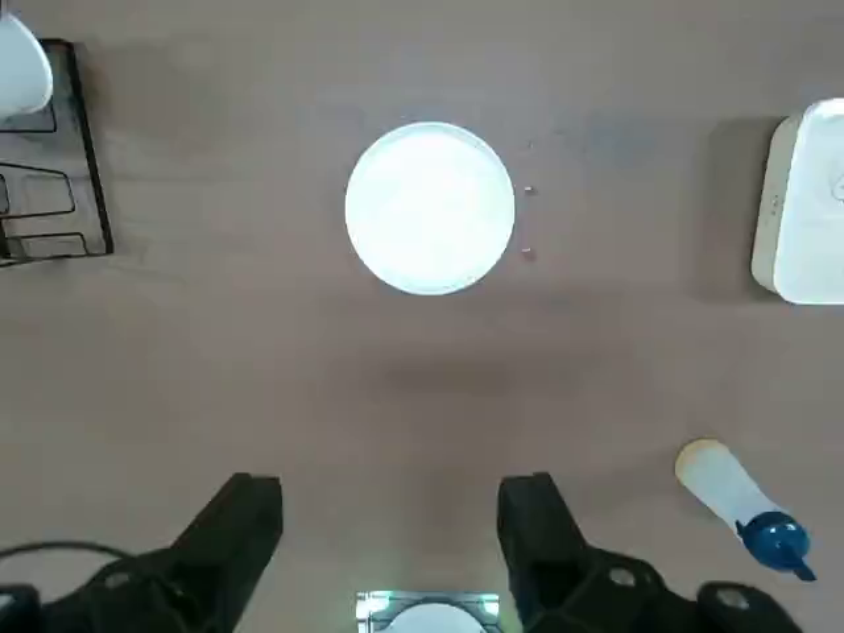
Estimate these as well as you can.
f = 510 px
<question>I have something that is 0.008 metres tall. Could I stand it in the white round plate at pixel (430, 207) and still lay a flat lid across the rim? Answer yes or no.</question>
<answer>yes</answer>
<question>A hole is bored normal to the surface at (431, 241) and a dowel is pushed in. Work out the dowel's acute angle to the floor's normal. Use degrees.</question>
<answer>4 deg</answer>
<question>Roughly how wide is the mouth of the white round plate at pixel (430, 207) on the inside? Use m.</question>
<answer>0.171 metres</answer>
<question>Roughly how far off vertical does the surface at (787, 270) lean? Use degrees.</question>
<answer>88 deg</answer>
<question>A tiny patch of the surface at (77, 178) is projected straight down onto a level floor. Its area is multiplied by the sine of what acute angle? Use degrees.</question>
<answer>90 deg</answer>
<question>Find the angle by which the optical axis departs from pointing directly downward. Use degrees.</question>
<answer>14 deg</answer>
